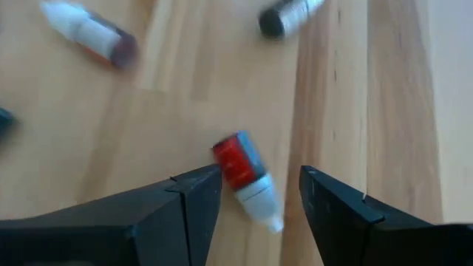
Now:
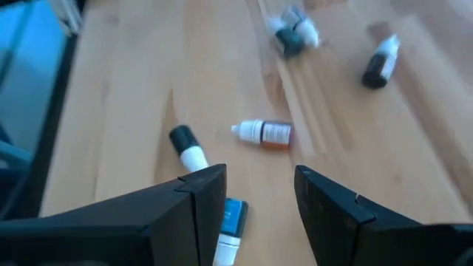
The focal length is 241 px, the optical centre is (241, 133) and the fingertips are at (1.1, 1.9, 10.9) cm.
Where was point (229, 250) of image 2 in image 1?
out of view
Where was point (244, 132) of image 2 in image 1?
[56, 18]
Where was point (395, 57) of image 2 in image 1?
[310, 7]
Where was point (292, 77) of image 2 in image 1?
out of view
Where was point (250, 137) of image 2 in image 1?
[61, 27]
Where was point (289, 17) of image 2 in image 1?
out of view
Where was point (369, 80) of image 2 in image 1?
[265, 20]
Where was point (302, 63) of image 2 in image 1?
out of view
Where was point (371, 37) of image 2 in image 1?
out of view
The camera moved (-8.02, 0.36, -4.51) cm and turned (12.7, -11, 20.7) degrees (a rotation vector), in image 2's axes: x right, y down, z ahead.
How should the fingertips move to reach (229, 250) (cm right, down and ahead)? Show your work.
Same point in image 1: out of view, so can't triangulate
Depth by eye ≈ 15.3 cm
Right of the camera = (x − centre x) × depth ÷ focal length = (229 − 241) × 15.3 ÷ 241 = -0.8 cm
Down from the camera = (y − centre y) × depth ÷ focal length = (250 − 133) × 15.3 ÷ 241 = 7.4 cm
From the fingertips = (right, down, depth) − fingertips = (-0.8, 7.4, 15.3) − (1.1, 1.9, 10.9) = (-1.9, 5.5, 4.4) cm
If I closed now, would that point be between the fingertips? no
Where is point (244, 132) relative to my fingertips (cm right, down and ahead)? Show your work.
Same point in image 1: (56, 18)
Lens distortion: small
Corrected for the turn = (56, 18) rotated by (-12.7, 11, -20.7) degrees = (112, 139)
Parallax in x = 112 − 244 = -132 px
Pixels from centre = 112 − 241 = -129 px
Depth = (focal length × move right − pixels from centre × move ahead) ÷ parallax = (241 × (-8.02) − (-129) × (-4.51)) ÷ (-132) = (-1932.82 − 581.79) ÷ (-132) = -2514.61 ÷ (-132) = 19.1 cm
Right of the camera = (x − centre x) × depth ÷ focal length = (244 − 241) × 19.1 ÷ 241 = 0.2 cm
Down from the camera = (y − centre y) × depth ÷ focal length = (132 − 133) × 19.1 ÷ 241 = -0.1 cm
From the fingertips = (right, down, depth) − fingertips = (0.2, -0.1, 19.1) − (1.1, 1.9, 10.9) = (-0.9, -2.0, 8.2) cm
If I closed now, would that point be between the fingertips? no
